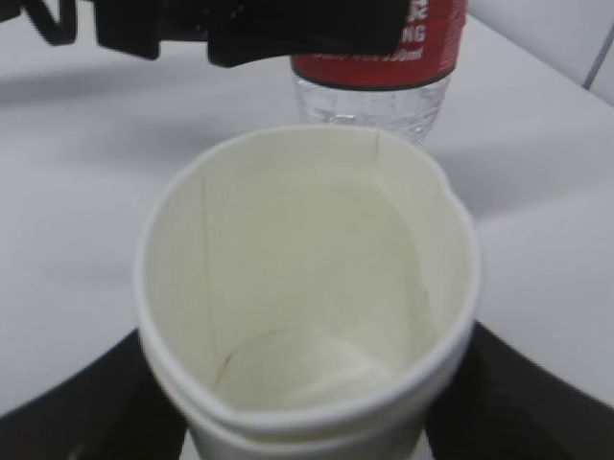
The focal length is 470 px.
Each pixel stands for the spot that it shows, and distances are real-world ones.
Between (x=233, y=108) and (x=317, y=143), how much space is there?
0.30 m

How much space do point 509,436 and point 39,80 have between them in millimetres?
481

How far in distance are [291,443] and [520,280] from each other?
0.724 feet

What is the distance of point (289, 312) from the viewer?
0.478ft

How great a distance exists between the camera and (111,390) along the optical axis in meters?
0.07

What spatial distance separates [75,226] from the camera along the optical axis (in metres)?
0.28

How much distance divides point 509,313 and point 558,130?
20.2cm

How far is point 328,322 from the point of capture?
0.15 metres

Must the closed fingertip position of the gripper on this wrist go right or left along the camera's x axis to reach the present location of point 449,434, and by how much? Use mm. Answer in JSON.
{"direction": "right", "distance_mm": 28}

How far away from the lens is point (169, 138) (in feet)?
1.18

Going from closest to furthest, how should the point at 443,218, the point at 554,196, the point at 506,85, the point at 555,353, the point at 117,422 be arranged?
the point at 117,422
the point at 443,218
the point at 555,353
the point at 554,196
the point at 506,85

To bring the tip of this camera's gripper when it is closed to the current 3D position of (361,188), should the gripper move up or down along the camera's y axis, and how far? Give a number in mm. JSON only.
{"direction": "up", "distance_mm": 32}

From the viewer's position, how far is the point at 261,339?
14.9 centimetres

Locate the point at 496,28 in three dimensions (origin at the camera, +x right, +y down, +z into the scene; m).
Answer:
(0.209, -0.206, 0.530)

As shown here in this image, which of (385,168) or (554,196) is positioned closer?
(385,168)

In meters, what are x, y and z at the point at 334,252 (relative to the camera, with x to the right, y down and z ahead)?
(0.007, 0.011, 0.133)

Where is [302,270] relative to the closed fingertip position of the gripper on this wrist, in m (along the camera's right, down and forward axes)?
(-0.001, -0.008, 0.016)

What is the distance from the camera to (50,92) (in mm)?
414

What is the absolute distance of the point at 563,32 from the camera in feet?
1.48

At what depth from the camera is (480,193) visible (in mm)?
311

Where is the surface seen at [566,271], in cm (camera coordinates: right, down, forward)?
(14.2, 3.3, 26.2)

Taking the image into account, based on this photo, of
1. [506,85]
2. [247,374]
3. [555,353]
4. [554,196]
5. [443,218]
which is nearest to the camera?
[443,218]

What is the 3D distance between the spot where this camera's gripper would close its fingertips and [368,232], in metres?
0.03

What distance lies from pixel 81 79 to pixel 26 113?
0.220ft

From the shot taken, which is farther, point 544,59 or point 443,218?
point 544,59

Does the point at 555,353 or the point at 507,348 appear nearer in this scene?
the point at 507,348

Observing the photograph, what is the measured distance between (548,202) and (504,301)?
0.318 ft
